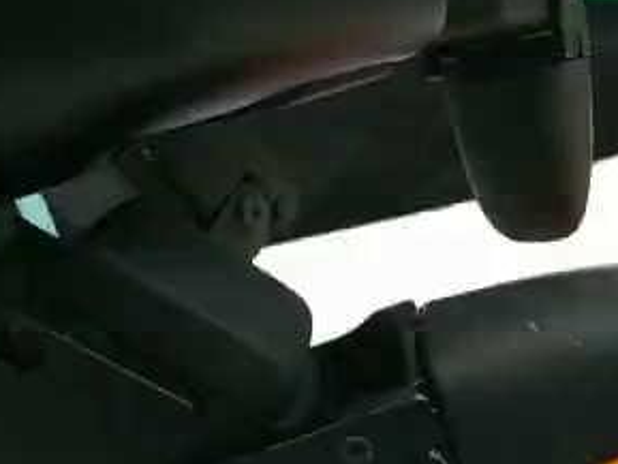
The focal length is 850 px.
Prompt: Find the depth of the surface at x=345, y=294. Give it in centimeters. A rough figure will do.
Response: Approx. 39 cm.

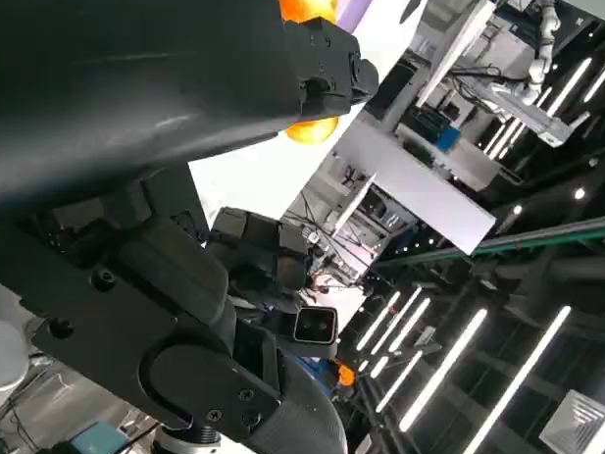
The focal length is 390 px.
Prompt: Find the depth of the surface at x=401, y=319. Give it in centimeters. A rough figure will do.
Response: Approx. 508 cm.

